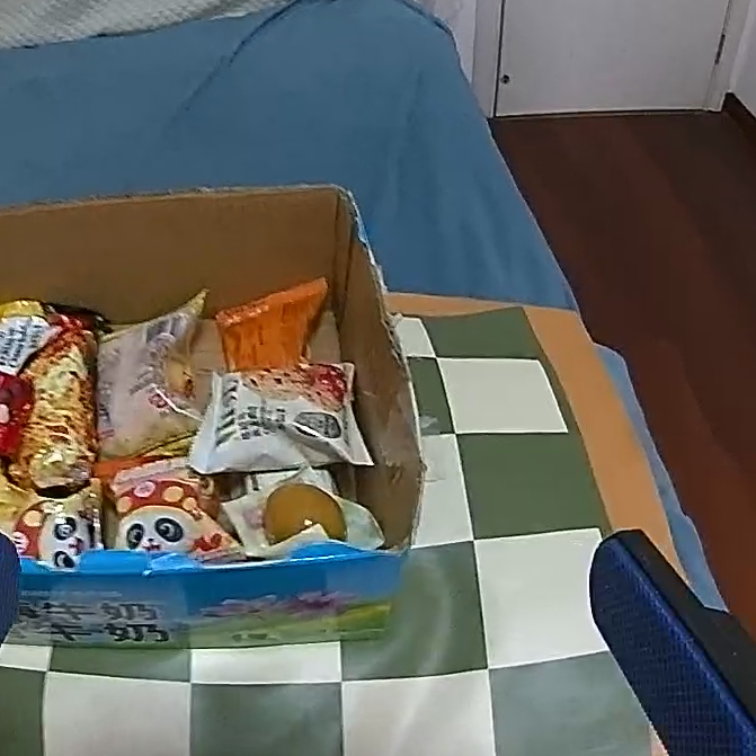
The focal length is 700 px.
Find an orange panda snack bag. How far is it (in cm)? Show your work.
Location: (260, 336)
Endpoints: (222, 349), (318, 317)
Span in the image = √((318 - 222)² + (349 - 317)²) = 101 px
Real span ≈ 6.7 cm
Distance = focal length × real span / span in the image = 700 × 6.7 / 101 = 46.4 cm
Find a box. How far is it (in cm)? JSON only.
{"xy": [129, 259], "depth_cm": 45.7}
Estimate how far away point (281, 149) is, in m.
1.13
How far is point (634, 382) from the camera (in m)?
1.29
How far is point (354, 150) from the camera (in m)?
1.11
